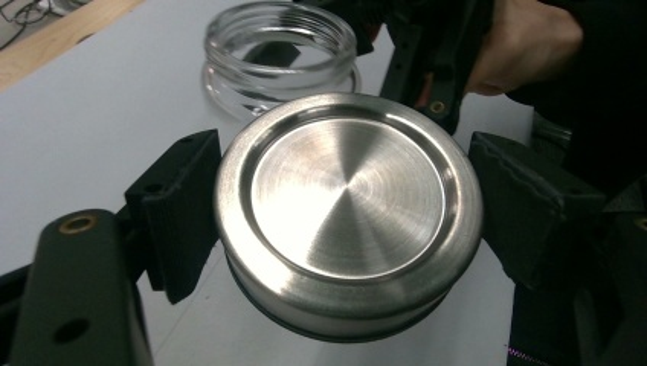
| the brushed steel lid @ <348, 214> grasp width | 2.7 inches |
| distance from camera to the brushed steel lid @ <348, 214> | 3.4 inches |
